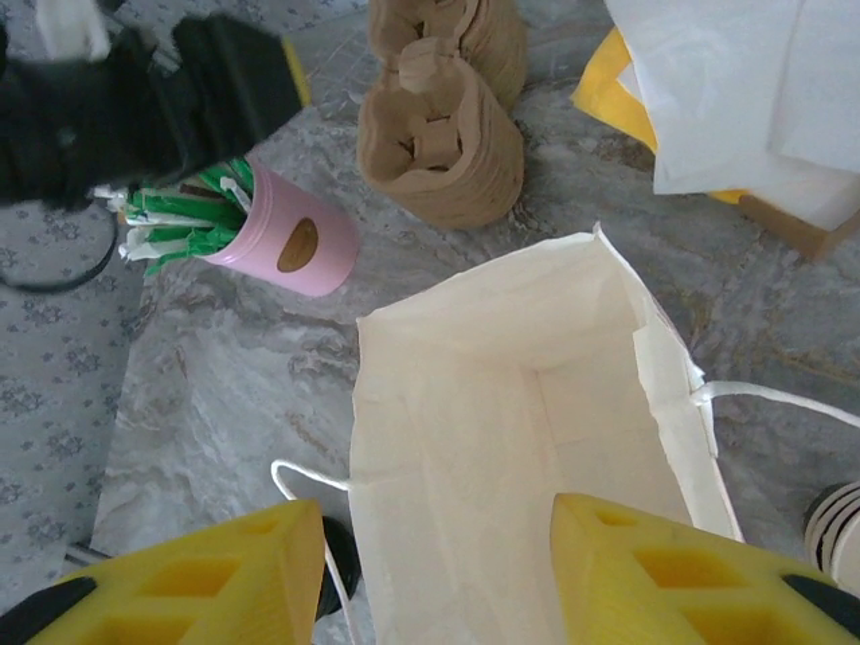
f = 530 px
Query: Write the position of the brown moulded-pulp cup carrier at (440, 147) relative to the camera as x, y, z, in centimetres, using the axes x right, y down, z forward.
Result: (0.7, -14.7, 43.9)
